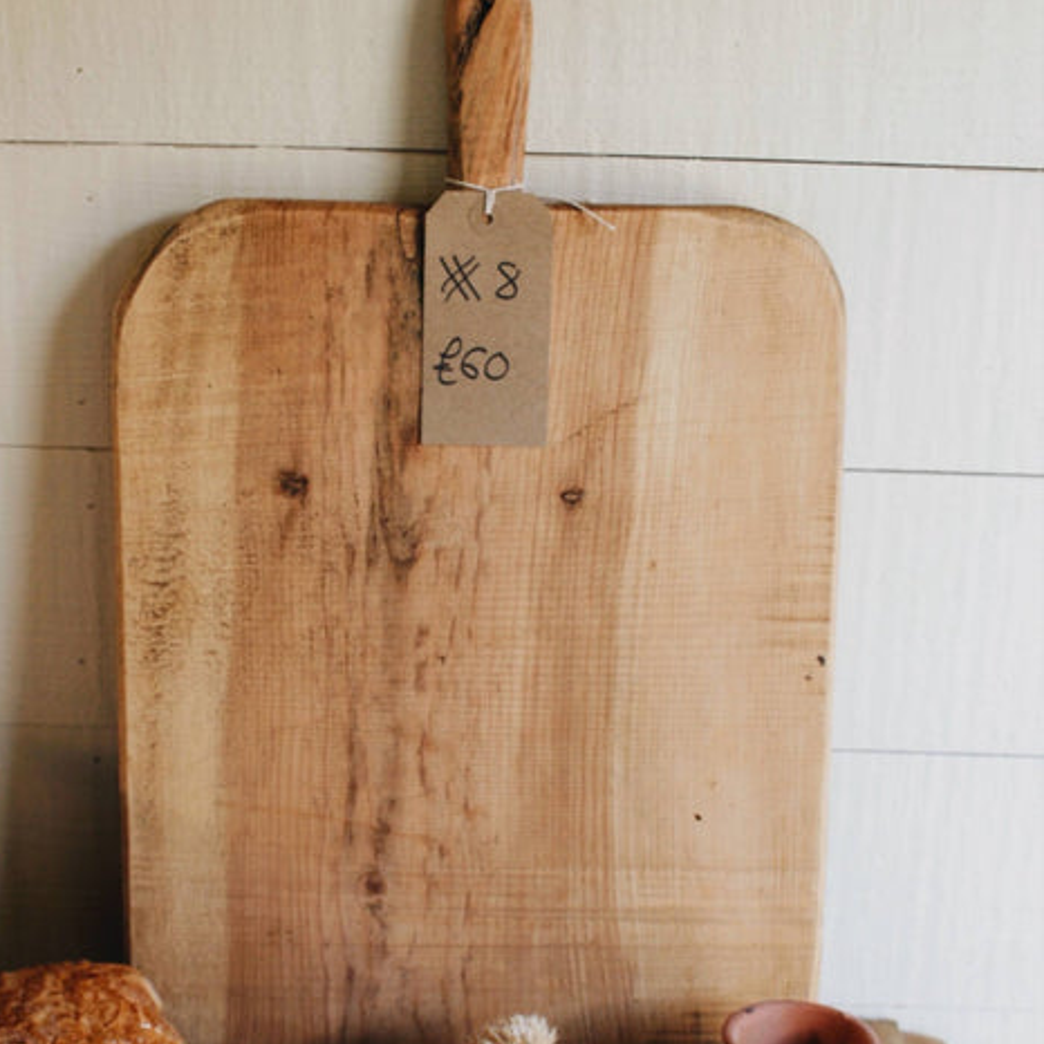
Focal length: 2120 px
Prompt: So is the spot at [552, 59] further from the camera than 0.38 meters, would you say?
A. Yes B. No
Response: A

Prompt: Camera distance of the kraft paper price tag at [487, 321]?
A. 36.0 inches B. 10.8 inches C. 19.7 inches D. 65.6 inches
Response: A

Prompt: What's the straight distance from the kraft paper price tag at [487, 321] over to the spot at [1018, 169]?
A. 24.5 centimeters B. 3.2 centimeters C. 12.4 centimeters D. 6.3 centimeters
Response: A

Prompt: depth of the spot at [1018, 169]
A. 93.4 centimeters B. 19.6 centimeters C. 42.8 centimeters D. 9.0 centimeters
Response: A

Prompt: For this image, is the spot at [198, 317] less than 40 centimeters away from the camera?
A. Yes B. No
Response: B

